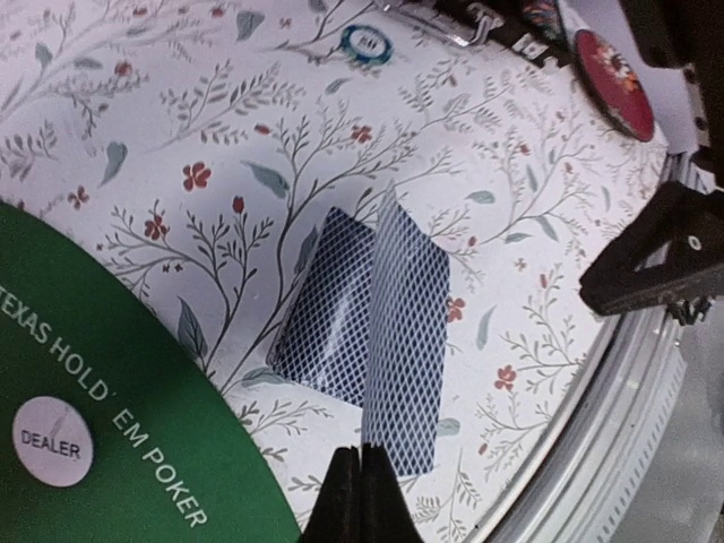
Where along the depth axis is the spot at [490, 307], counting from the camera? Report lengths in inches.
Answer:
9.5 in
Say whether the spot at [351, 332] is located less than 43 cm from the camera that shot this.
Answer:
yes
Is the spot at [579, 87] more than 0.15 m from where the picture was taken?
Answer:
yes
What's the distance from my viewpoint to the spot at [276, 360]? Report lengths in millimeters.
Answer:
168 mm
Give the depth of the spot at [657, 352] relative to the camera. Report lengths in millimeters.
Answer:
310 mm
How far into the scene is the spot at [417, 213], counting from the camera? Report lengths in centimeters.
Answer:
23.6 cm
